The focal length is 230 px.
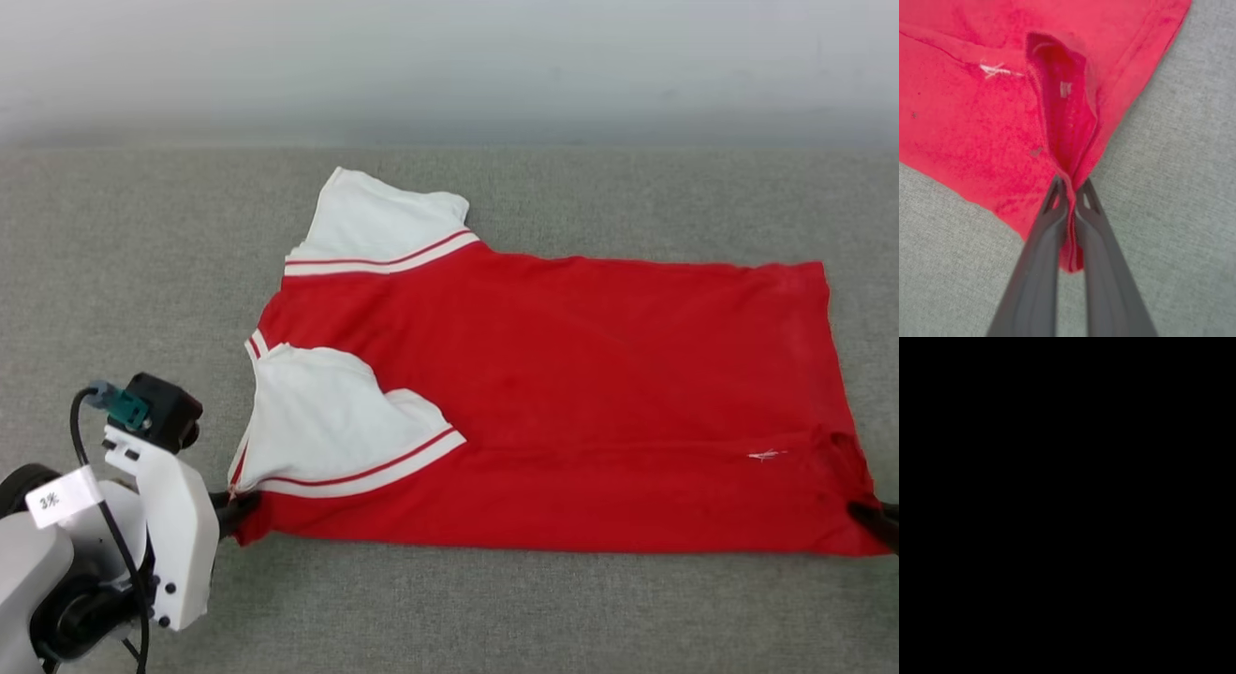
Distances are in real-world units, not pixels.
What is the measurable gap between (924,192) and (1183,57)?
174 mm

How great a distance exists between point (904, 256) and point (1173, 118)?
0.602ft

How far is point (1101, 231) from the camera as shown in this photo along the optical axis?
0.074 meters

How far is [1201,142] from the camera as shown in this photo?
0.411 feet

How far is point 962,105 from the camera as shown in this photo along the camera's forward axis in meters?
0.136

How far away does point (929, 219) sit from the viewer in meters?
0.138

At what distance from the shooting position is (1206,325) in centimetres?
12.1

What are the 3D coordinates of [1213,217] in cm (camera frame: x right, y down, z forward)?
(8.0, 2.7, 12.2)

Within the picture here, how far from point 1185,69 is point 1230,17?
0.045 m

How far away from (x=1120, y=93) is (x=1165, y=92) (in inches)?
1.03

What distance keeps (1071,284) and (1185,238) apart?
6.8 cm

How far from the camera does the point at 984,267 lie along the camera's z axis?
13.4cm

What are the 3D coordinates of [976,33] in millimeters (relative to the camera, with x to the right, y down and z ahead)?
(-55, -82, 135)

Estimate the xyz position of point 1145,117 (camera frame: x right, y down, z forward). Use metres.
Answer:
(0.044, -0.029, 0.128)

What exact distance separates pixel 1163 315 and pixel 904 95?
0.657ft

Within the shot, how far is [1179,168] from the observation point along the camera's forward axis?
0.410ft

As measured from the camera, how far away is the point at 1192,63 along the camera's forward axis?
12.9 cm

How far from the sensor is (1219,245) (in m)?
0.122
